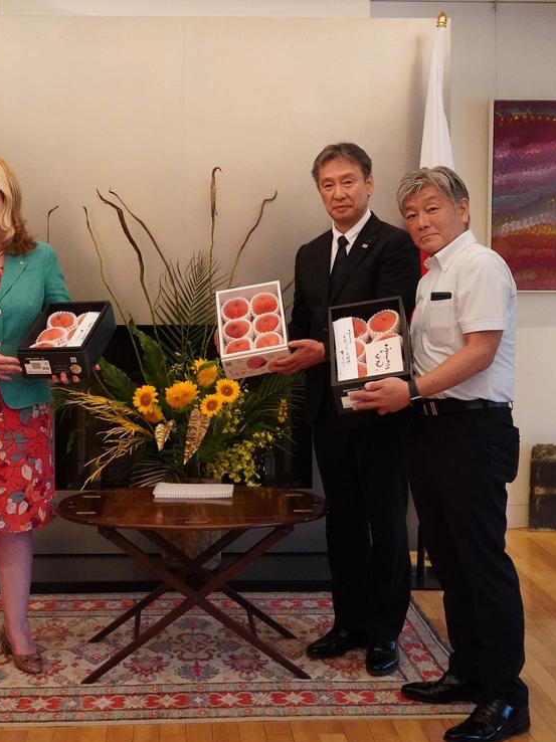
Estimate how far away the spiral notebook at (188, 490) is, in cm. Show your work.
Opposite edges: (152, 491), (233, 491)
Real span ≈ 28.4 cm
Span in the image = 233 − 152 = 81 px
Focal length ≈ 900 px
Distance = focal length × real span / span in the image = 900 × 28.4 / 81 = 315.6 cm
